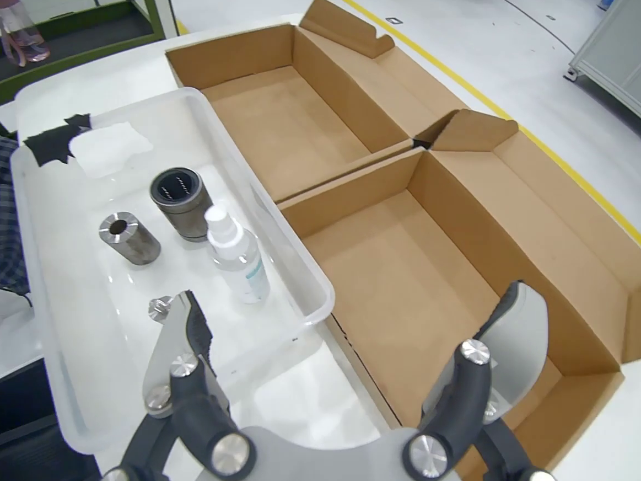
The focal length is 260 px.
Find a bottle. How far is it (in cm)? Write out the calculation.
Location: (238, 256)
Edge pixels: (213, 261), (259, 248)
Size in pixels = sqrt((259 - 213)**2 + (261 - 248)**2) = 48 px
True size ~ 3.6 cm
Depth = focal length * true size / size in pixels = 260 * 3.6 / 48 = 19.5 cm
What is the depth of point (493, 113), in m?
1.594
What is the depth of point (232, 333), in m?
0.282
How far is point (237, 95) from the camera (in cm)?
42.6
